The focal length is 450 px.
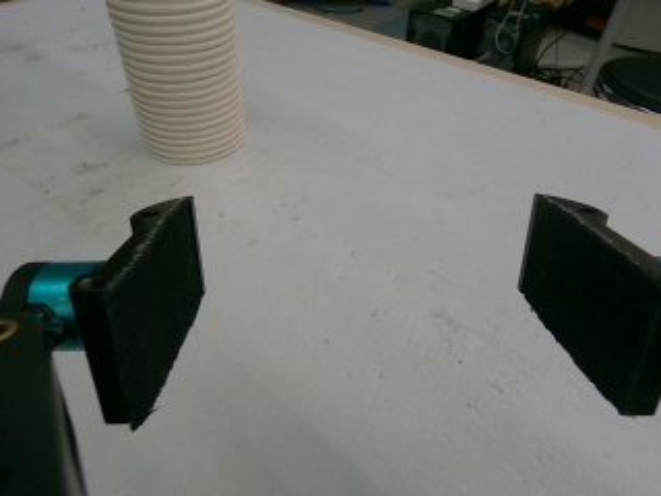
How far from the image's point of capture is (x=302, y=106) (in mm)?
369

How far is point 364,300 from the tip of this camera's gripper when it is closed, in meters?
0.113

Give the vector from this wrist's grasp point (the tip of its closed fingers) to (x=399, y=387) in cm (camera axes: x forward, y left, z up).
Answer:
(7.7, -2.1, -5.2)

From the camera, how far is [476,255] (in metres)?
0.250

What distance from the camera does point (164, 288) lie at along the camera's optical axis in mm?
91

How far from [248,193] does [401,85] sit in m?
0.204

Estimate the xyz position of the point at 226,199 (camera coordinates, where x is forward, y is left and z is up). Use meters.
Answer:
(0.277, 0.064, 0.030)

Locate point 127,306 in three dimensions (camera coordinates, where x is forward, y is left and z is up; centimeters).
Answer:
(7.5, 3.4, -1.0)

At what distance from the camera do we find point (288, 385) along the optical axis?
0.188 metres

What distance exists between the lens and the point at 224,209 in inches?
10.60

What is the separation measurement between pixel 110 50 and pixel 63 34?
2.85 inches

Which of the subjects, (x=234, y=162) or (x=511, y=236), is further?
(x=234, y=162)

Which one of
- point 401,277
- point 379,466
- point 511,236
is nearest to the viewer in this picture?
point 379,466

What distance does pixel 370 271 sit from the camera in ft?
0.779

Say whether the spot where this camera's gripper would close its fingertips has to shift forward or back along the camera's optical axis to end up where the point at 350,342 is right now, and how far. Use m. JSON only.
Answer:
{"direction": "forward", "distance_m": 0.092}

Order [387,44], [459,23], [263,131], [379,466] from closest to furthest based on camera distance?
[379,466] → [263,131] → [387,44] → [459,23]

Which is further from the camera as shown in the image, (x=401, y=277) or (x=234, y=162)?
(x=234, y=162)

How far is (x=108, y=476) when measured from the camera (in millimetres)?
159

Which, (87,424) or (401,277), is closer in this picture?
(87,424)

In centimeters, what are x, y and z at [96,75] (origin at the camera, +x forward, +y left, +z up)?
(40.0, 21.1, 15.6)

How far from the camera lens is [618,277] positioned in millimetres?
80

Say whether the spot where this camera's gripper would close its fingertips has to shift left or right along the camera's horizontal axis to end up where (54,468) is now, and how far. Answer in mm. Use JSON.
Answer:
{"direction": "left", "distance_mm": 36}

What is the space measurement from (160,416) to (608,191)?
30.0 cm

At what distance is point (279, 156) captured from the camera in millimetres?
315

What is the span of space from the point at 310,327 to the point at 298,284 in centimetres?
2.7

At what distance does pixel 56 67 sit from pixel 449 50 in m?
1.451

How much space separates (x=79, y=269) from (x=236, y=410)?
115 mm
